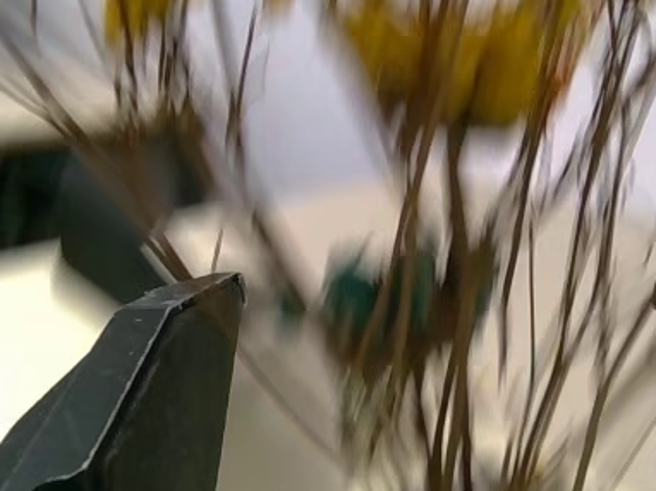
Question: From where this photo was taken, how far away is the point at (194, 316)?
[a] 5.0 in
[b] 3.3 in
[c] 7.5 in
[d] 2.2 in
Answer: [b] 3.3 in

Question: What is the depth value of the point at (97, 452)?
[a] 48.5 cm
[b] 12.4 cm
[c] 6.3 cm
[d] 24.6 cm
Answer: [c] 6.3 cm

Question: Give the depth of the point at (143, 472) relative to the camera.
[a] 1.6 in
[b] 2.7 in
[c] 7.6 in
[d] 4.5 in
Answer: [b] 2.7 in

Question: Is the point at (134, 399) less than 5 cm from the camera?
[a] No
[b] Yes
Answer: [a] No

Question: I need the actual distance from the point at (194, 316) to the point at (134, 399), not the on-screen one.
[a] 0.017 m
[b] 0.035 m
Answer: [a] 0.017 m

